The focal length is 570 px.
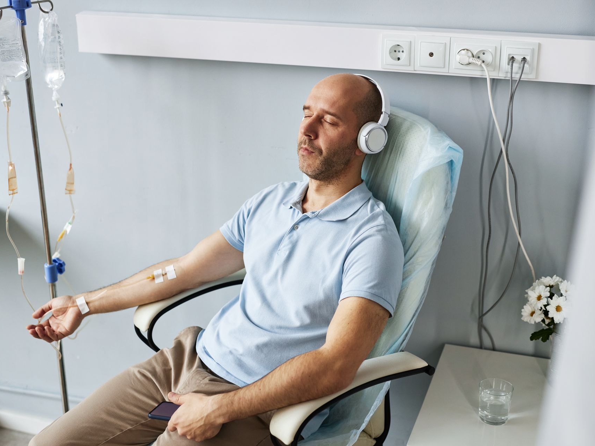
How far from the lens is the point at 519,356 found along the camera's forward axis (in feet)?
5.50

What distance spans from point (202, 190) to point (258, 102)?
1.13ft

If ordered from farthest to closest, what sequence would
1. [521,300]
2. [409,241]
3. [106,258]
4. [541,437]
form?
[106,258] → [521,300] → [409,241] → [541,437]

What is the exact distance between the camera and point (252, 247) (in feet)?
4.99

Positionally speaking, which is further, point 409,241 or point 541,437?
point 409,241

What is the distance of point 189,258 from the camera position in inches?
62.9

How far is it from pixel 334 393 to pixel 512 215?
752 mm

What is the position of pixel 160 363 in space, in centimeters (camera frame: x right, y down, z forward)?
(-36, 37, 153)

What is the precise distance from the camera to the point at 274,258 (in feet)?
4.81

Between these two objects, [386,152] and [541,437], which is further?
[386,152]

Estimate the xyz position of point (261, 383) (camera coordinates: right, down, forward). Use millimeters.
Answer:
(-77, 342, 1226)

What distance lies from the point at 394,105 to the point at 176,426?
3.26 ft

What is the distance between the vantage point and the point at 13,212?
1.99 m

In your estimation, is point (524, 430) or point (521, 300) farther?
point (521, 300)

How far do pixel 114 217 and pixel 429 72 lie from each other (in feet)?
3.66

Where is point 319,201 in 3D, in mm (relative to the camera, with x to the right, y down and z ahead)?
(57, -56, 1483)

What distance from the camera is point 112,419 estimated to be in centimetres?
140

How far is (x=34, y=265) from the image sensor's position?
2.05 m

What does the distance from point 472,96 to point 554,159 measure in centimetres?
27

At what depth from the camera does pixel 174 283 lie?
61.2 inches

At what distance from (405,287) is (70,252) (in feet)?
4.07

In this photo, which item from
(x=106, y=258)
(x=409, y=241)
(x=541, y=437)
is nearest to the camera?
(x=541, y=437)

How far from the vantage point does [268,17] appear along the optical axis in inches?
63.4
